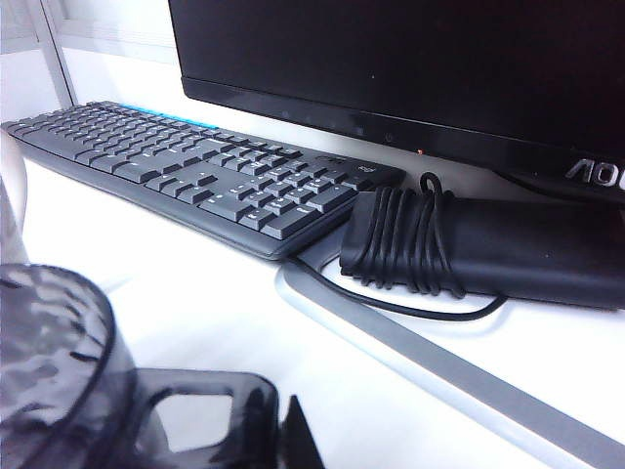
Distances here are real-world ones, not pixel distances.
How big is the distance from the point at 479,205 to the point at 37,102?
0.661 metres

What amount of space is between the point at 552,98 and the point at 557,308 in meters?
0.118

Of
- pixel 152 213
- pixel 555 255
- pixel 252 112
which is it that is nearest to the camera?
pixel 555 255

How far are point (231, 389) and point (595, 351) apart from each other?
0.618ft

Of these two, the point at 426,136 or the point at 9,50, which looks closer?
the point at 426,136

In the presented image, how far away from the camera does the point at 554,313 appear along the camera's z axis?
0.227 meters

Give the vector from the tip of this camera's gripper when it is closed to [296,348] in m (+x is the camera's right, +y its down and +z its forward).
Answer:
(-0.002, 0.020, 0.123)

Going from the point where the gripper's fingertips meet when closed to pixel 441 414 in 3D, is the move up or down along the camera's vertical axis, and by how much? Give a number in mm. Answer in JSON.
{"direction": "down", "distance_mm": 38}

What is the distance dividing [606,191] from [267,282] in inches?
6.87

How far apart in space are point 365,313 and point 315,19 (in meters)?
0.148

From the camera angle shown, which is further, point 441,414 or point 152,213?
point 152,213

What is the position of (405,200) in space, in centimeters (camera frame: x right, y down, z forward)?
(5.1, -1.9, 25.8)

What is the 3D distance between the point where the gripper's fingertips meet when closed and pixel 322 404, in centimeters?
10.2

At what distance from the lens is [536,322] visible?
223mm

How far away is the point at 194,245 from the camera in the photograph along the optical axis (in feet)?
1.003

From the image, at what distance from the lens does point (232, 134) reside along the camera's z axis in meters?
0.443

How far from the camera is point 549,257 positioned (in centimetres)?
22.2

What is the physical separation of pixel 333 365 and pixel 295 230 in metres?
0.088

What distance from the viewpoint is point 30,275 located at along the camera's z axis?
97 mm

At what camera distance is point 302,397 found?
0.194 m

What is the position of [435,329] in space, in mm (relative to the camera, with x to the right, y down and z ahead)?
(58, 48, 220)

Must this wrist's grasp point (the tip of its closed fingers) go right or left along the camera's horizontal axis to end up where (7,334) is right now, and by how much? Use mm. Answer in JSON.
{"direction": "left", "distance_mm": 54}

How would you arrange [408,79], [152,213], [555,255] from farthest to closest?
[152,213] > [555,255] > [408,79]

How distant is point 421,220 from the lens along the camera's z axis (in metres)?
0.245

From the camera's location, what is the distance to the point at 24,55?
61.8cm

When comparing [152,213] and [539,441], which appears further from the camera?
[152,213]

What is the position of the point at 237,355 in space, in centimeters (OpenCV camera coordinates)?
(-3.9, 6.0, 21.7)
